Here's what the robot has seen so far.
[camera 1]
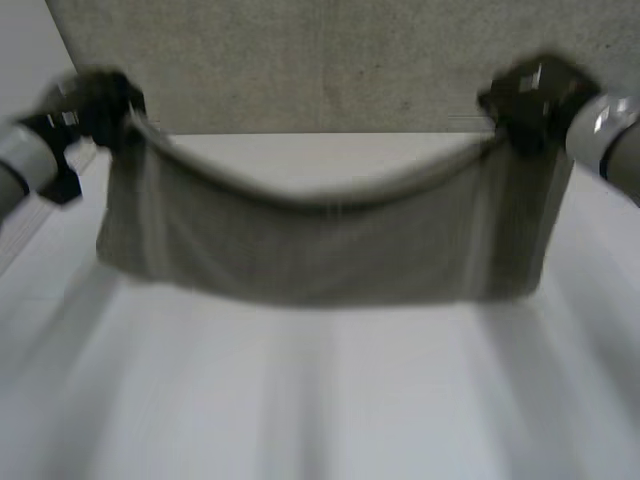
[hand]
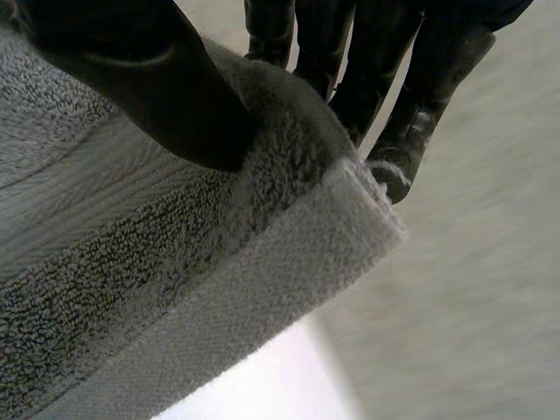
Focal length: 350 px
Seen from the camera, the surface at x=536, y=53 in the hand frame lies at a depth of 48.8 cm.
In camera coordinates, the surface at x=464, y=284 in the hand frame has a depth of 53.9 cm.
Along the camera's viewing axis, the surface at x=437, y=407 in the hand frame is 56.2 cm out.
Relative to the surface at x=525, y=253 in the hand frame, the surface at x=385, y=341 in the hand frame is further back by 9.3 cm.
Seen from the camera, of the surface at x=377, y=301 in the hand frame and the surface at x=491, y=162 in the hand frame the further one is the surface at x=377, y=301 in the hand frame.
